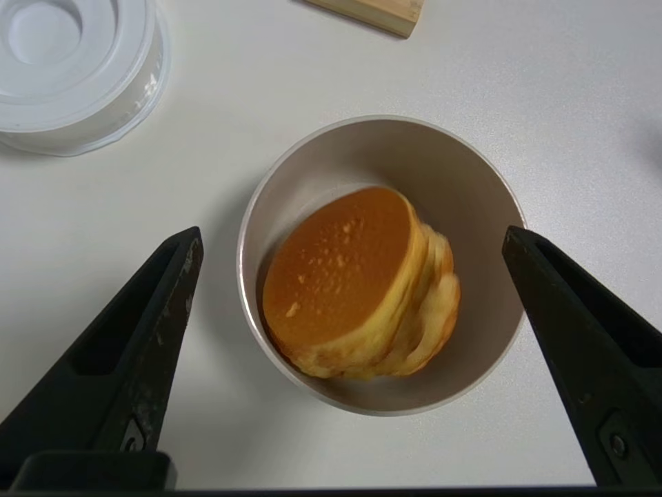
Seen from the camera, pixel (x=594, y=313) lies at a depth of 9.0 centimeters.
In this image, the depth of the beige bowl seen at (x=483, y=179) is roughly 20.2 centimeters.
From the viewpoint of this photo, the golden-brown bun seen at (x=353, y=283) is 17.6 centimeters away.
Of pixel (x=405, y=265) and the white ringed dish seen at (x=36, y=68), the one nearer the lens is pixel (x=405, y=265).
